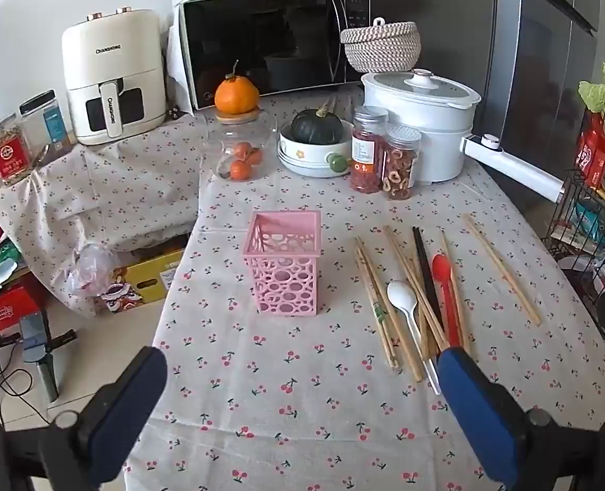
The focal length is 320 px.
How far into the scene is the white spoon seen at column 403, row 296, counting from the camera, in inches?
14.4 inches from the camera.

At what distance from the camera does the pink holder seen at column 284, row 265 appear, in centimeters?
Around 31.9 centimeters.

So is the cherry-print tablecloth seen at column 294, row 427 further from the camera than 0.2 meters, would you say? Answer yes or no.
Yes

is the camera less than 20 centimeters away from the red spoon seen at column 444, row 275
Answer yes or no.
No

